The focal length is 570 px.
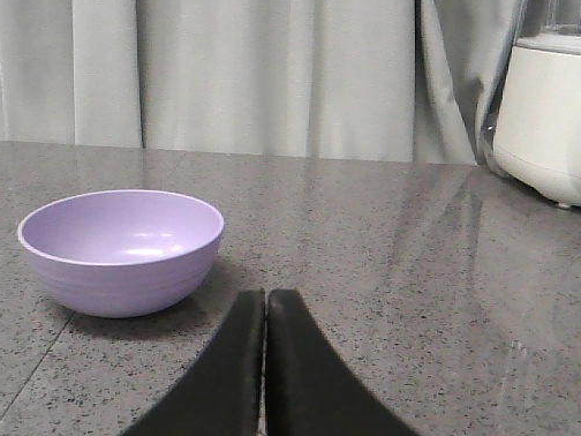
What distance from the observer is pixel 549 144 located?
2.059 feet

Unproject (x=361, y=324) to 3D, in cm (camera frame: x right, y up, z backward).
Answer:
(4.8, -7.3, -39.7)

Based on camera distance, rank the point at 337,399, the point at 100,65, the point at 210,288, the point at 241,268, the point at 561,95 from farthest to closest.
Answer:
the point at 100,65 → the point at 561,95 → the point at 241,268 → the point at 210,288 → the point at 337,399

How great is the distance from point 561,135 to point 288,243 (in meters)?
0.319

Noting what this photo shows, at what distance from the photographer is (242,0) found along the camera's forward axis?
73.4 centimetres

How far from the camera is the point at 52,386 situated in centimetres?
31.6

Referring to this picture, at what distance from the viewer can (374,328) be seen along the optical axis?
15.50 inches

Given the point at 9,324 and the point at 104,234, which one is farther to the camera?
the point at 104,234

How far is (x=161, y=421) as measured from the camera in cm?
7.2

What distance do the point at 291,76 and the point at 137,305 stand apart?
0.503 metres

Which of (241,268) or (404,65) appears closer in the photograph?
(241,268)

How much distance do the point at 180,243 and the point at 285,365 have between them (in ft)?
1.172

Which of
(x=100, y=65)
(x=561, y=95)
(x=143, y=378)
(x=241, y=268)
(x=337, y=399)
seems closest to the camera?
(x=337, y=399)

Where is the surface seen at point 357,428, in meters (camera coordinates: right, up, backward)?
(0.008, -0.026, -0.072)

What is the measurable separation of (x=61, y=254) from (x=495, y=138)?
55.9cm

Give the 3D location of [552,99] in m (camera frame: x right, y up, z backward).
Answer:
(0.277, 0.126, -0.617)

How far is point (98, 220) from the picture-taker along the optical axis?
433mm

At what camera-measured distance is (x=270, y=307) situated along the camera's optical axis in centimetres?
10.8

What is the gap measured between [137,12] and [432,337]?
582 mm

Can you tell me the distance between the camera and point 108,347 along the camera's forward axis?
0.352m

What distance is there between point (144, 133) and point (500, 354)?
58.2 cm

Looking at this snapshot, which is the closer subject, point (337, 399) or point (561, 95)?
point (337, 399)

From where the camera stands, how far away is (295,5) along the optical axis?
2.461 feet
